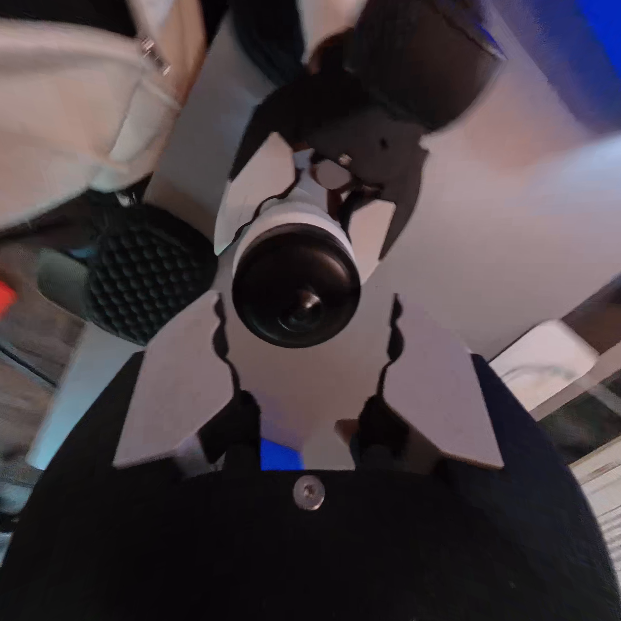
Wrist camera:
Prompt: What distance is point (411, 448) from the camera at, in mm?
Response: 65 mm.

Prompt: How far away does point (143, 80) sit from the point where this was shot, in mm?
Response: 223 mm.

Prompt: Please report the distance between the lens and point (211, 181). Answer in mm.
Response: 289 mm.

